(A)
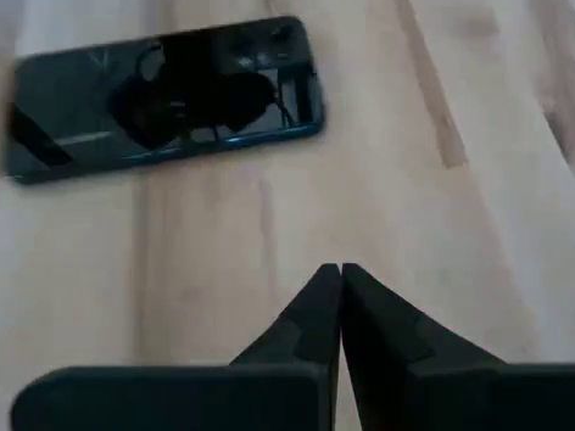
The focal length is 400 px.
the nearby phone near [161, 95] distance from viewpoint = 199mm
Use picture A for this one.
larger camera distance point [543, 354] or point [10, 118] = point [10, 118]
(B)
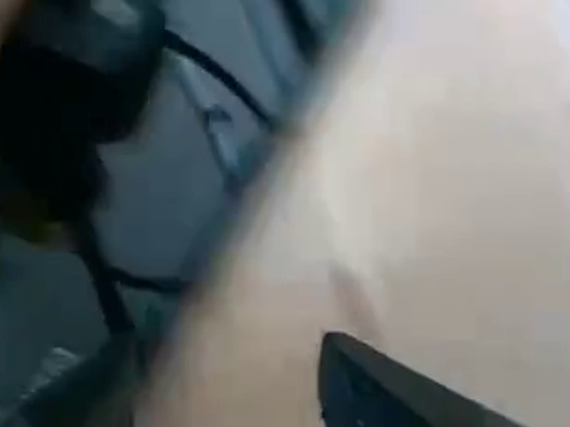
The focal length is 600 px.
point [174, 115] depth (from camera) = 132mm
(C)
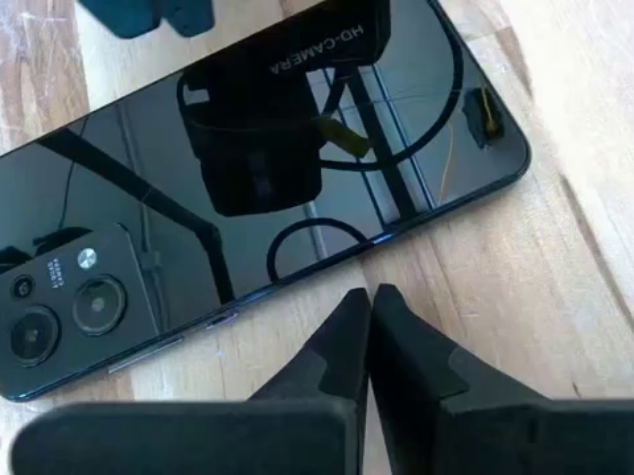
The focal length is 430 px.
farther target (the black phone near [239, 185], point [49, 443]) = the black phone near [239, 185]
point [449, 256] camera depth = 108mm
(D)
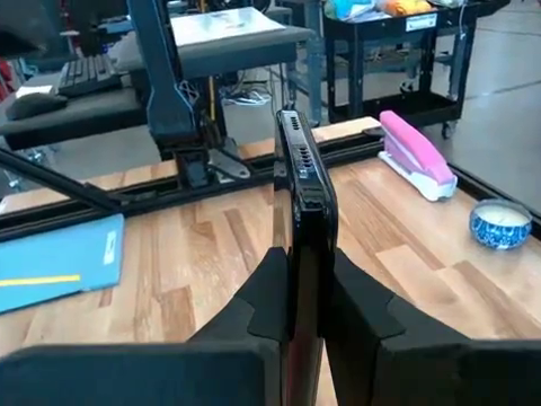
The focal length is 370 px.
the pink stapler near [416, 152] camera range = 550mm
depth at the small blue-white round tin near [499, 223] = 419mm
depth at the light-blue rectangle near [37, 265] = 501mm
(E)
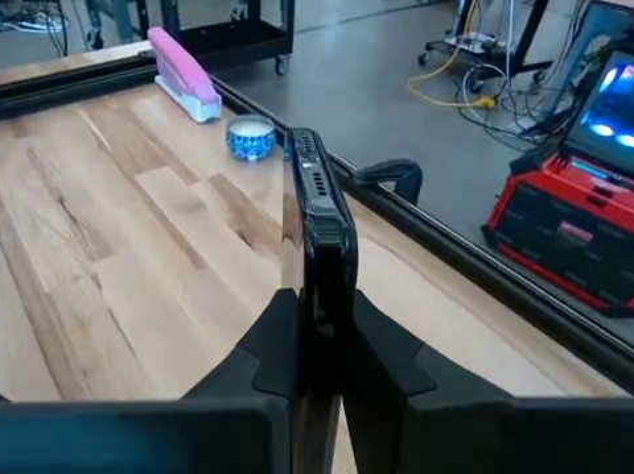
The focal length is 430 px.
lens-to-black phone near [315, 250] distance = 86mm
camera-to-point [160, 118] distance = 608mm
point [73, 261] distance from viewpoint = 386mm
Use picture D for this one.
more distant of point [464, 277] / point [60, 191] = point [60, 191]
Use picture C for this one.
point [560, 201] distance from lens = 107mm
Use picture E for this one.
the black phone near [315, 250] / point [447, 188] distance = 1996mm
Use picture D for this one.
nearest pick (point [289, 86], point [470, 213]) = point [470, 213]
